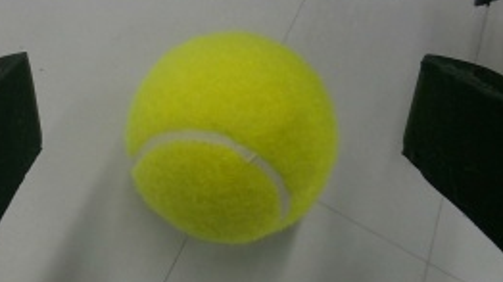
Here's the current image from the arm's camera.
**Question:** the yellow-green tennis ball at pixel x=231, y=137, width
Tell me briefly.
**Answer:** For the yellow-green tennis ball at pixel x=231, y=137, the width is 5.9 centimeters.

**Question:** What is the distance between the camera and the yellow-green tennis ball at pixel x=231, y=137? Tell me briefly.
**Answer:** Measured from the camera, the yellow-green tennis ball at pixel x=231, y=137 is 10.5 centimeters away.

